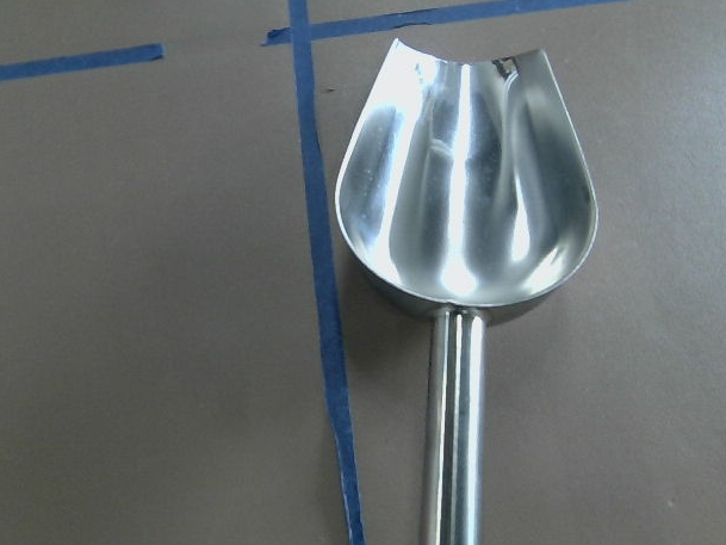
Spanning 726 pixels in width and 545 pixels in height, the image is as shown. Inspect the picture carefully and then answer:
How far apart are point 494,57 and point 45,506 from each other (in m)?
0.286

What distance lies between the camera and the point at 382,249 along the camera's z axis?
0.240 m

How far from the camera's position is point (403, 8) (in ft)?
0.957

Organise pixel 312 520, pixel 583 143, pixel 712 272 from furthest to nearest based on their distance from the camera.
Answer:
pixel 583 143, pixel 712 272, pixel 312 520

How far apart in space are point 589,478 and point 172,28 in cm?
29.4

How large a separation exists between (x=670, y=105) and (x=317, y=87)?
17.3 cm

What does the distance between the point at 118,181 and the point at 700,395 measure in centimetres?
27.5

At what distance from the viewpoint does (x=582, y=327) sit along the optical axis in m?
0.235

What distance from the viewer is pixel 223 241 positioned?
0.829 feet

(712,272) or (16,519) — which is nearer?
(16,519)

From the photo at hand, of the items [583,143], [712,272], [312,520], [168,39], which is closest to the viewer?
[312,520]

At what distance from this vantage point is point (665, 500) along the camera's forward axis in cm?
21.3

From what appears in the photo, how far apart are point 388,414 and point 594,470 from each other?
0.083 m

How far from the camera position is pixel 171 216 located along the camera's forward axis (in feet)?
0.845

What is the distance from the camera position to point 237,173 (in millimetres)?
264

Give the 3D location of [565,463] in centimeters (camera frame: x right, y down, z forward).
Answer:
(8.0, 7.5, 21.8)

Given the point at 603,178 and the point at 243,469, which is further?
the point at 603,178

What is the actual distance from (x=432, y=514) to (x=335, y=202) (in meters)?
0.139

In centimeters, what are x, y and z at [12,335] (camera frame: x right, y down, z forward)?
(-15.4, 2.8, 24.2)

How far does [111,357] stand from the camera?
237 millimetres

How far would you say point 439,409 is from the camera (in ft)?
0.734

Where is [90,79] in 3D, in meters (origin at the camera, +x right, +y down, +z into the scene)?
(-0.141, -0.100, 0.284)

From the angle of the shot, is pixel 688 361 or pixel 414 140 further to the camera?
pixel 414 140
